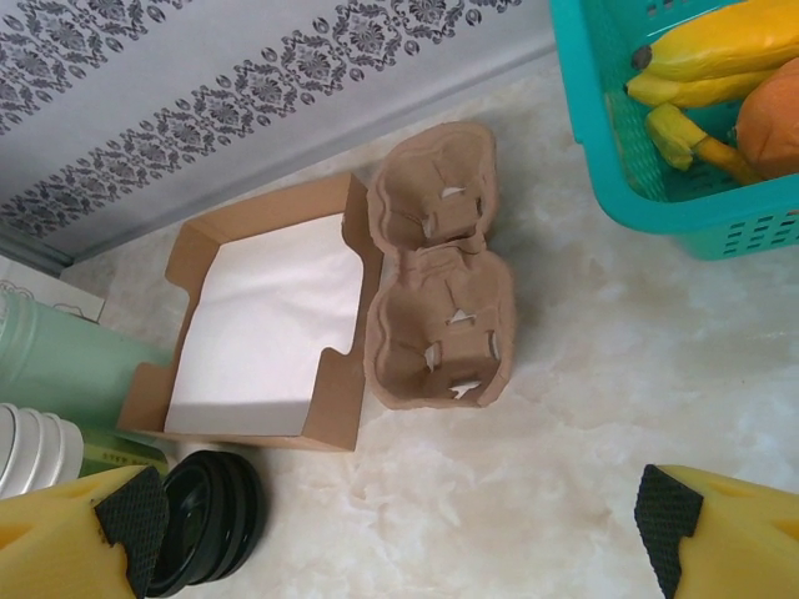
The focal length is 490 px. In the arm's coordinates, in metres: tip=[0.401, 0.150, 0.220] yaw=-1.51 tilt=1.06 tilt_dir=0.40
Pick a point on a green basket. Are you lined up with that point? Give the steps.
Green basket: pixel (719, 219)
Spot straight below the gripper: (608, 544)
Offset right in the picture ≈ 0.081 m
Offset up in the picture ≈ 0.103 m
Picture right, in the arm's axes = (cos(yaw), sin(yaw)) = (cos(-1.51), sin(-1.51)) = (0.061, -0.998)
Picture up, in the arm's axes = (-sin(yaw), cos(yaw)) = (0.998, 0.061)
Move = offset right × picture right + offset up × picture up = 0.081 × (0.061, -0.998) + 0.103 × (0.998, 0.061) = (0.108, -0.075) m
Goal = tip + move = (0.401, 0.150) + (0.108, -0.075) = (0.509, 0.075) m
Distance to move = √(0.108² + (-0.075)²) = 0.131 m
Lined up (within 0.02 m)? 0.131 ≥ 0.02, so no
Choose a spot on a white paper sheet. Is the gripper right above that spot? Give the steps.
White paper sheet: pixel (281, 290)
Spot straight below the gripper: (608, 544)
Offset right in the picture ≈ -0.229 m
Offset up in the picture ≈ 0.211 m
Picture right, in the arm's axes = (cos(yaw), sin(yaw)) = (cos(-1.51), sin(-1.51)) = (0.061, -0.998)
Picture up, in the arm's axes = (-sin(yaw), cos(yaw)) = (0.998, 0.061)
Move = offset right × picture right + offset up × picture up = -0.229 × (0.061, -0.998) + 0.211 × (0.998, 0.061) = (0.197, 0.241) m
Goal = tip + move = (0.401, 0.150) + (0.197, 0.241) = (0.598, 0.391) m
Distance to move = √(0.197² + 0.241²) = 0.311 m
Lined up (within 0.02 m)? 0.311 ≥ 0.02, so no
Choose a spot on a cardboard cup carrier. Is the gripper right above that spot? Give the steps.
Cardboard cup carrier: pixel (442, 318)
Spot straight below the gripper: (608, 544)
Offset right in the picture ≈ -0.081 m
Offset up in the picture ≈ 0.148 m
Picture right, in the arm's axes = (cos(yaw), sin(yaw)) = (cos(-1.51), sin(-1.51)) = (0.061, -0.998)
Picture up, in the arm's axes = (-sin(yaw), cos(yaw)) = (0.998, 0.061)
Move = offset right × picture right + offset up × picture up = -0.081 × (0.061, -0.998) + 0.148 × (0.998, 0.061) = (0.143, 0.090) m
Goal = tip + move = (0.401, 0.150) + (0.143, 0.090) = (0.544, 0.240) m
Distance to move = √(0.143² + 0.090²) = 0.169 m
Lined up (within 0.02 m)? 0.169 ≥ 0.02, so no
